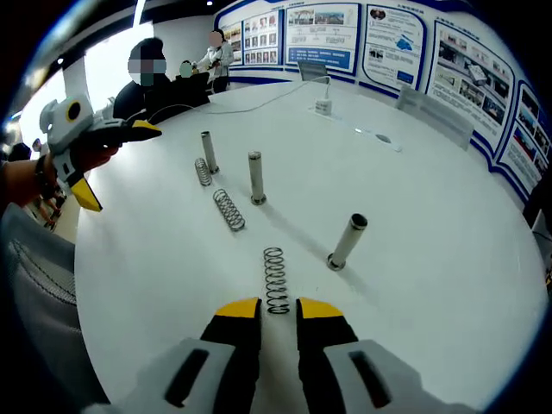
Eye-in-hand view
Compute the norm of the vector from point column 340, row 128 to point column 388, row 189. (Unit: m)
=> approximately 0.197 m
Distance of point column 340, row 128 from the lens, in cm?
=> approximately 34.2 cm
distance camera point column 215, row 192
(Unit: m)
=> approximately 0.197 m
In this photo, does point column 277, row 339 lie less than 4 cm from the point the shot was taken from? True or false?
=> false
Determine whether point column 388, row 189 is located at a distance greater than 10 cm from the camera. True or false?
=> true
